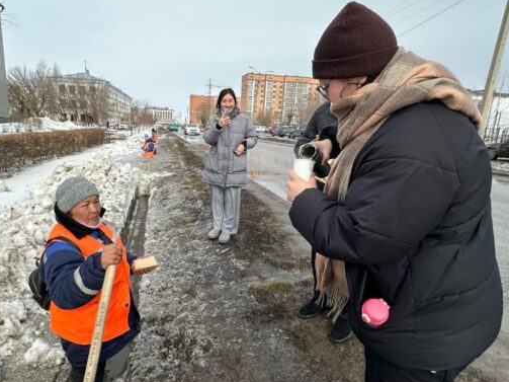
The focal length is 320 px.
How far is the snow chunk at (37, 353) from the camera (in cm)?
228.5
